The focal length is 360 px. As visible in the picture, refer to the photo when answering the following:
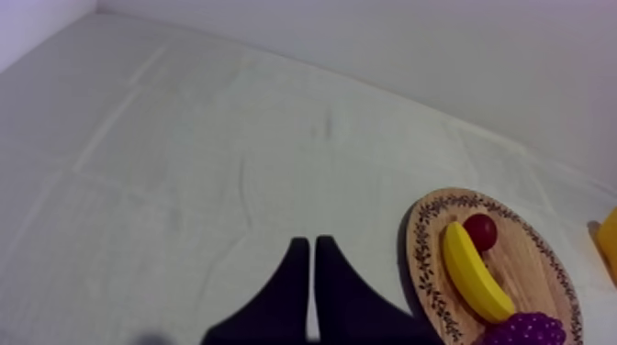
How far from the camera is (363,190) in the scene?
0.439 m

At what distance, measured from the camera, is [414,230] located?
387 mm

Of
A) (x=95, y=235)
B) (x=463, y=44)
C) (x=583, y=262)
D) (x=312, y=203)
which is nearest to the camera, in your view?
(x=95, y=235)

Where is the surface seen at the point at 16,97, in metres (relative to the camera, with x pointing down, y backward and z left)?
(-0.113, -0.377, 0.426)

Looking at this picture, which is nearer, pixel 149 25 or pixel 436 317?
pixel 436 317

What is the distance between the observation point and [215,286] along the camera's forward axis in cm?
29.5

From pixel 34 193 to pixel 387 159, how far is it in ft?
1.507

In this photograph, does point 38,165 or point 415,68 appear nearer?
point 38,165

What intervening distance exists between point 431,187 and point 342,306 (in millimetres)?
442

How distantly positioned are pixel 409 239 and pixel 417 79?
0.415m

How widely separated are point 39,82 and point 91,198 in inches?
10.64

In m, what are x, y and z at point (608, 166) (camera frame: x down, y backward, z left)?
(-0.024, -0.713, -0.820)

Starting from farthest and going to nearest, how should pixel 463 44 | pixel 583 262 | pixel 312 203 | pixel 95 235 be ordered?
1. pixel 463 44
2. pixel 583 262
3. pixel 312 203
4. pixel 95 235

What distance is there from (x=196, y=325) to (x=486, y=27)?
676mm

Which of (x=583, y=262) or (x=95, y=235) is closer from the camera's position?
(x=95, y=235)

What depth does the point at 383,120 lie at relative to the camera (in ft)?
1.935

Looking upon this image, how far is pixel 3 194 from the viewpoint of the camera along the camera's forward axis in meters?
0.279

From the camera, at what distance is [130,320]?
0.812 ft

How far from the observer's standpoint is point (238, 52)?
62.2 cm

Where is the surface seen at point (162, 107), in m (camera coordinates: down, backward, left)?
(-0.092, -0.448, 0.199)

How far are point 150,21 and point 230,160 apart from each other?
437mm

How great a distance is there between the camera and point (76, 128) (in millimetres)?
376

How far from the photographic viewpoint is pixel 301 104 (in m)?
0.549
